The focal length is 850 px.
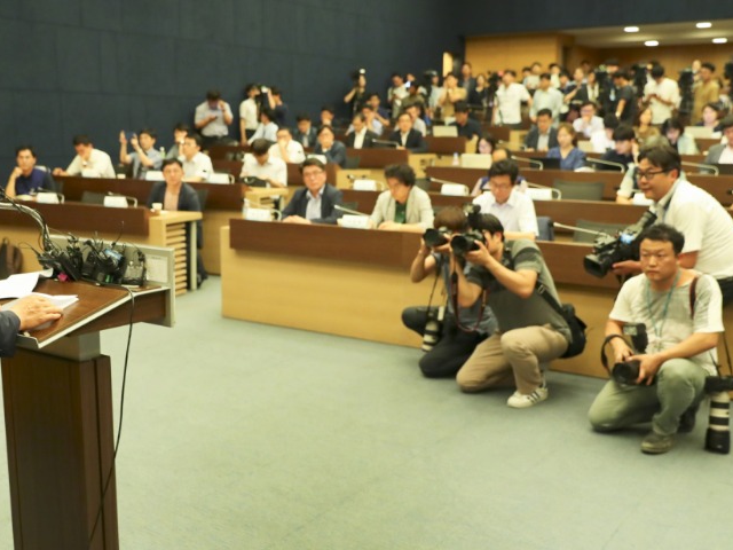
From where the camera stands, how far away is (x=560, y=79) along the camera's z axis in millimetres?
13580

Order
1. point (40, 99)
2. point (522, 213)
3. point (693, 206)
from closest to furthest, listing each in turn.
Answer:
point (693, 206) < point (522, 213) < point (40, 99)

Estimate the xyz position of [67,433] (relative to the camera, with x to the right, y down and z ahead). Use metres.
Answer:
(-0.69, 0.37, 1.95)

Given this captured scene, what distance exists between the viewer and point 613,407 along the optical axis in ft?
11.6

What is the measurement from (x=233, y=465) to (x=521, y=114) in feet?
37.2

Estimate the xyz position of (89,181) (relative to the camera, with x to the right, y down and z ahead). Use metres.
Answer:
(-2.48, -0.84, 7.56)

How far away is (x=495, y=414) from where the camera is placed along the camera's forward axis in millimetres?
3816

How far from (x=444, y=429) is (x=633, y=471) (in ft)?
2.58

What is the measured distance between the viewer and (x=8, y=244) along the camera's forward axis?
6.53m

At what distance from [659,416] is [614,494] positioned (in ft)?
1.80

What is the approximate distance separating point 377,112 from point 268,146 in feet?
16.2

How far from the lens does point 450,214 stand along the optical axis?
3998 millimetres

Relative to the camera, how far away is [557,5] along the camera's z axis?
15.9 metres

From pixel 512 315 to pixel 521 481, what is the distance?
115 cm

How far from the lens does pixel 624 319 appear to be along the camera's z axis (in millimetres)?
3658

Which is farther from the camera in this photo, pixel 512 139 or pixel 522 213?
pixel 512 139

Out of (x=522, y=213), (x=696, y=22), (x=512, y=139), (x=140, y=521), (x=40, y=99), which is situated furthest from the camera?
(x=696, y=22)

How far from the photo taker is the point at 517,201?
16.8 feet

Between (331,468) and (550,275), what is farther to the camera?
(550,275)

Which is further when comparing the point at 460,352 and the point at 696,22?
the point at 696,22

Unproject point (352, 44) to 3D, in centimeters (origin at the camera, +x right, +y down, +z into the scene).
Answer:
(-25, -396, 1458)

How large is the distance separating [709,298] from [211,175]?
4.96 meters

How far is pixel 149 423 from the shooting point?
3623 mm
